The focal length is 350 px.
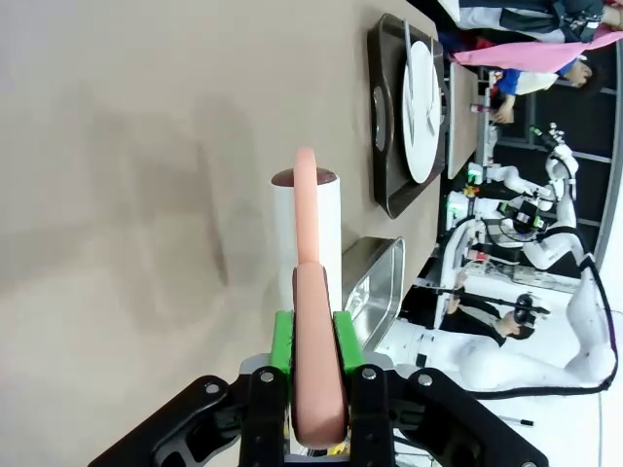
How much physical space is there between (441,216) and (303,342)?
1716 mm

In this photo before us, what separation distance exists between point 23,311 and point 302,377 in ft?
0.459

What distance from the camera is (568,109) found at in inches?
127.86

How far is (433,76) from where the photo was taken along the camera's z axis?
24.30 inches

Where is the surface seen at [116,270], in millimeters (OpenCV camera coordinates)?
(-110, 18, 179)

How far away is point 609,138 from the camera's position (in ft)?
10.004

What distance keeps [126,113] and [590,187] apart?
191.70 inches

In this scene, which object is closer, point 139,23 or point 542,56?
point 139,23

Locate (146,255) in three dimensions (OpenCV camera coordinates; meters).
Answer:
(-0.098, 0.010, 0.197)

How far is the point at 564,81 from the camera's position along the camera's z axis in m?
3.138

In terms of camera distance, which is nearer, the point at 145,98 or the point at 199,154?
the point at 145,98

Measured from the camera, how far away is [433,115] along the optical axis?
663mm

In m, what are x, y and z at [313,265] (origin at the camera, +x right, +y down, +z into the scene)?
(0.002, 0.013, 0.176)

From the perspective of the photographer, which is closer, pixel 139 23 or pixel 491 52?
pixel 139 23

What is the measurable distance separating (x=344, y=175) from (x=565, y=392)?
750mm

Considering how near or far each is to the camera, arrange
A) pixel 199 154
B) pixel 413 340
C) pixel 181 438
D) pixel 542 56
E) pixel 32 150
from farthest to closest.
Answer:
pixel 542 56 → pixel 413 340 → pixel 199 154 → pixel 32 150 → pixel 181 438

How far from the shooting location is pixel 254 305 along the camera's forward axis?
0.294 meters

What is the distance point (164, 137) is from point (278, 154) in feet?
0.378

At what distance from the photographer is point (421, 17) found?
60.3cm

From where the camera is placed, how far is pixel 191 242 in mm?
226

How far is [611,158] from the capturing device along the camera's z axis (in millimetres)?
3110

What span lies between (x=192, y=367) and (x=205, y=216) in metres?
0.111

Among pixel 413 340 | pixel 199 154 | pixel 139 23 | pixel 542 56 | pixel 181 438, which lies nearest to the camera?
pixel 181 438
